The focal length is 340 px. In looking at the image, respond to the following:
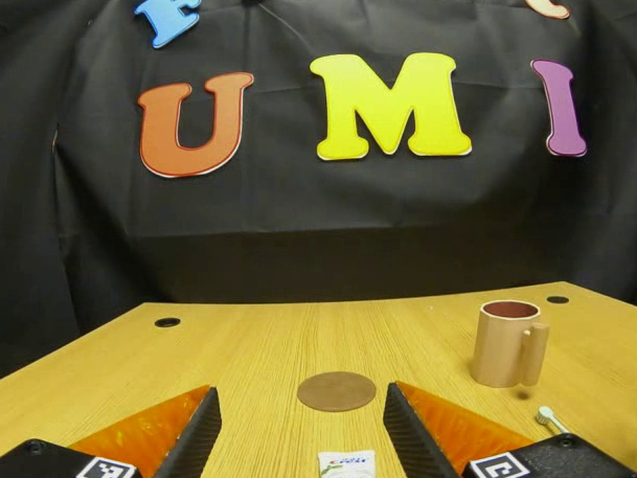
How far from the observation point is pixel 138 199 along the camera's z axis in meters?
0.683

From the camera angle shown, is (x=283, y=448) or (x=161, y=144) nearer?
(x=283, y=448)

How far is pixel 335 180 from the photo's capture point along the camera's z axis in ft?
2.294

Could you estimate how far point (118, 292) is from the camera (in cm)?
70.5

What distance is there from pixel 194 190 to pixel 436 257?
558mm

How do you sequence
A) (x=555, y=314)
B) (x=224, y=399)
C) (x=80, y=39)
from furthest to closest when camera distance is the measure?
1. (x=80, y=39)
2. (x=555, y=314)
3. (x=224, y=399)

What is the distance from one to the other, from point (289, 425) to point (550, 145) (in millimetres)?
849

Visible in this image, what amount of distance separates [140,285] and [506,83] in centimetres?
107.7

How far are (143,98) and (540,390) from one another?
1.002 metres

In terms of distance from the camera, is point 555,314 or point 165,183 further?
point 165,183

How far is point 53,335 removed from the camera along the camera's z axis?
55.5 centimetres

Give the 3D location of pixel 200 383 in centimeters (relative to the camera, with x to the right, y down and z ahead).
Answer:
(-14.6, 20.3, 36.2)

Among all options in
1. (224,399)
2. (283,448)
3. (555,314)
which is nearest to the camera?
(283,448)

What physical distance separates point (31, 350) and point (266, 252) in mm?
608

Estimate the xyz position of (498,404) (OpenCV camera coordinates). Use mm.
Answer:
(200, 201, 286)

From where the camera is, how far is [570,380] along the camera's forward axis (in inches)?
11.66

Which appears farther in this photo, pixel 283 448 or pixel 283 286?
pixel 283 286

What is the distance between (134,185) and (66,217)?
19.7 cm

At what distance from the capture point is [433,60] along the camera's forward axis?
2.209 feet

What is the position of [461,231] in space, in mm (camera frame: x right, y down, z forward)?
(319, -21, 697)

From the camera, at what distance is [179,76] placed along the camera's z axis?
69.7cm

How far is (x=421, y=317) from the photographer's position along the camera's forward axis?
0.589 m

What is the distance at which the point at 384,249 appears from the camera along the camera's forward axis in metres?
0.701
